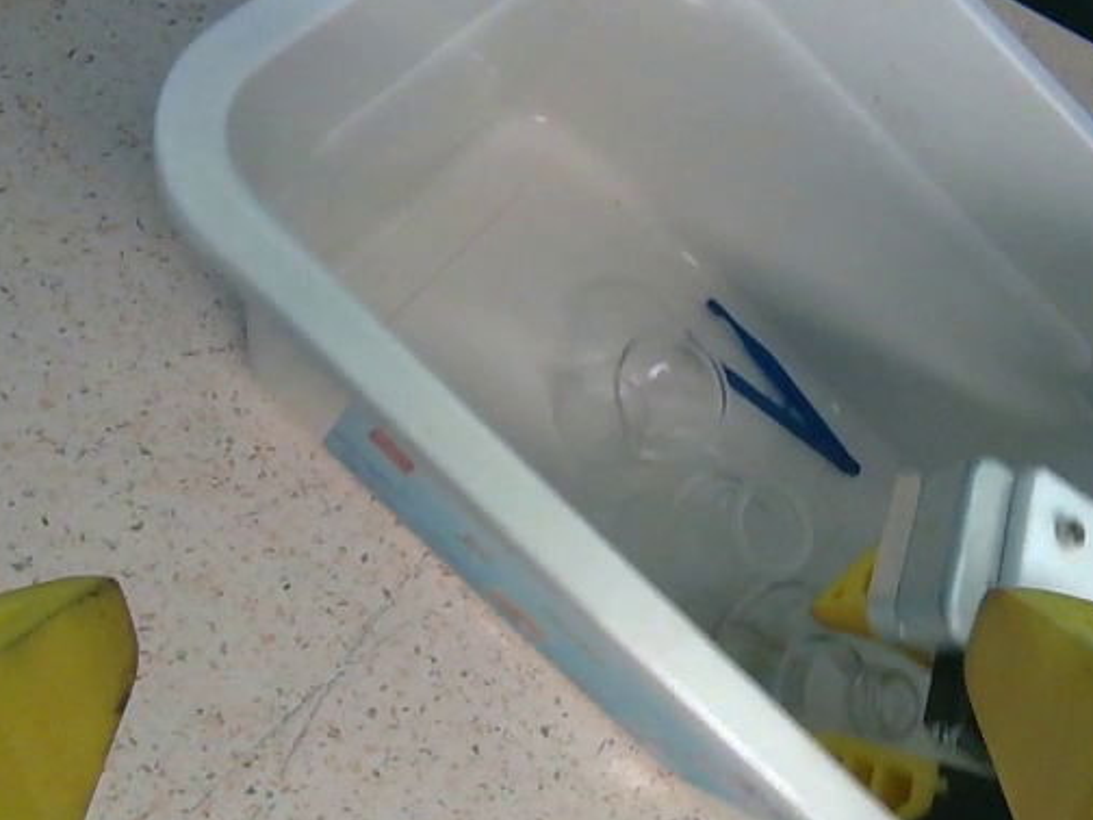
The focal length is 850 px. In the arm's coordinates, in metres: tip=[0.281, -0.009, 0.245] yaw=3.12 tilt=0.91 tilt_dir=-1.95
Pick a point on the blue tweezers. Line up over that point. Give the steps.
Blue tweezers: pixel (792, 413)
Spot straight below the gripper: (282, 633)
Error right in the image ≈ 0.224 m
Error up in the image ≈ 0.100 m
Image right, in the arm's axes = (cos(yaw), sin(yaw)) = (cos(3.12), sin(3.12)) = (-1.000, 0.022)
Image up, in the arm's axes = (-sin(yaw), cos(yaw)) = (-0.022, -1.000)
Move = error right × image right + error up × image up = 0.224 × (-1.000, 0.022) + 0.100 × (-0.022, -1.000) = (-0.226, -0.095) m
Target = tip + move = (0.281, -0.009) + (-0.226, -0.095) = (0.055, -0.104) m
Length of the move = √((-0.226)² + (-0.095)²) = 0.245 m
Lined up already (within 0.02 m)? 0.245 ≥ 0.02, so no
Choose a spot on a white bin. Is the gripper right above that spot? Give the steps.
White bin: pixel (649, 50)
Spot straight below the gripper: (282, 633)
Error right in the image ≈ 0.112 m
Error up in the image ≈ 0.222 m
Image right, in the arm's axes = (cos(yaw), sin(yaw)) = (cos(3.12), sin(3.12)) = (-1.000, 0.022)
Image up, in the arm's axes = (-sin(yaw), cos(yaw)) = (-0.022, -1.000)
Move = error right × image right + error up × image up = 0.112 × (-1.000, 0.022) + 0.222 × (-0.022, -1.000) = (-0.117, -0.220) m
Target = tip + move = (0.281, -0.009) + (-0.117, -0.220) = (0.164, -0.229) m
Length of the move = √((-0.117)² + (-0.220)²) = 0.249 m
Lined up (within 0.02 m)? 0.249 ≥ 0.02, so no
